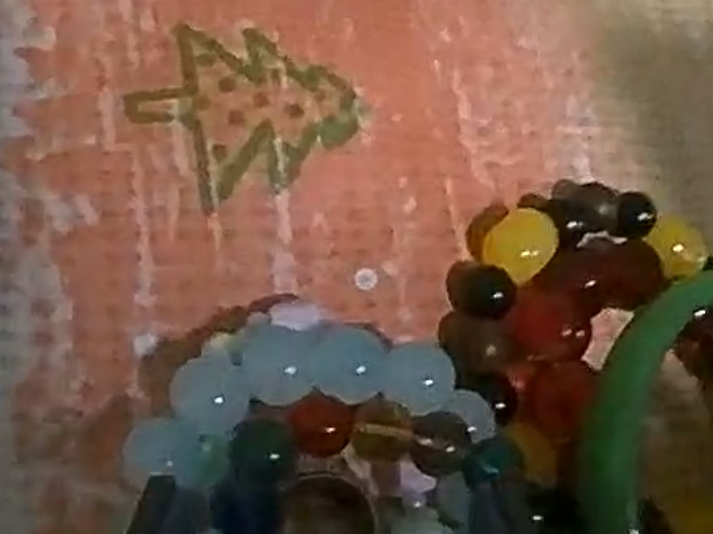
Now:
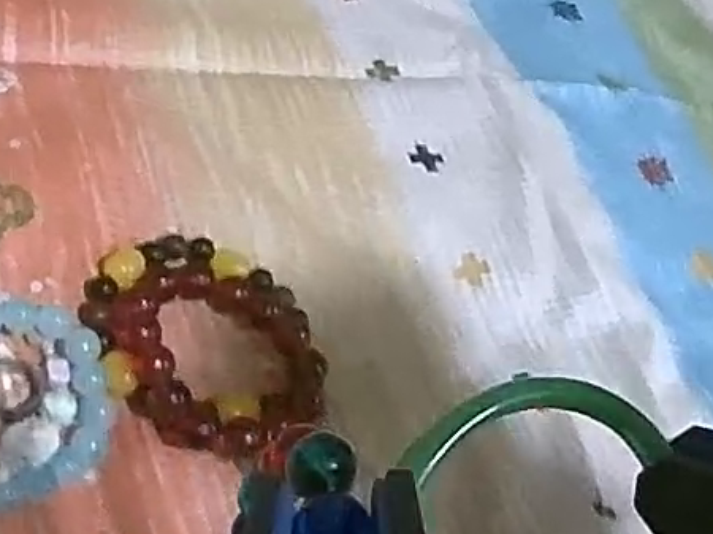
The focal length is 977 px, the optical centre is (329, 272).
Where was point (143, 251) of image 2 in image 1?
[547, 211]
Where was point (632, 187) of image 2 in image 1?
out of view
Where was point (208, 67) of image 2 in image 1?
out of view
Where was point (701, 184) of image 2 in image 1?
out of view
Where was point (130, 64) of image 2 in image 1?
out of view
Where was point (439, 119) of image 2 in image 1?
out of view
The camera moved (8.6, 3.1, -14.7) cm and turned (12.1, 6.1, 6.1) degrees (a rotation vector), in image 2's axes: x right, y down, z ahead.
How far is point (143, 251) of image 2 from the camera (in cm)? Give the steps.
Same point in image 1: (547, 211)
Lens distortion: small
With the camera's turn undone = (547, 211) rotated by (-12.1, -6.1, -6.1) degrees = (444, 400)
Shift in x = 444 - 143 = 301 px
Pixels from centre = 444 - 329 = 115 px
Depth = (focal length * move right - pixels from centre * move ahead) / shift = (977 * 8.6 - 115 * (-14.7)) / 301 = (8402.2 - (-1690.5)) / 301 = 10092.7 / 301 = 33.5 cm
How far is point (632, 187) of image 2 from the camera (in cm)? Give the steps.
Same point in image 1: out of view, so can't triangulate
Depth by eye ~ 46.0 cm
